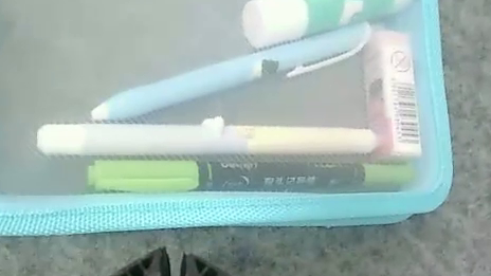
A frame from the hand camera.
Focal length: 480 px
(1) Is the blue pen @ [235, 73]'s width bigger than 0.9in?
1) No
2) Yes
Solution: 1
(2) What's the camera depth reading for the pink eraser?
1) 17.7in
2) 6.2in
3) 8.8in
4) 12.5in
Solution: 3
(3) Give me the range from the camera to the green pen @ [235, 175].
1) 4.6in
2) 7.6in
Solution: 2
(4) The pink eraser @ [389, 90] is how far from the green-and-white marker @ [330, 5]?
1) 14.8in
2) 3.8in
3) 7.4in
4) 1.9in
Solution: 4
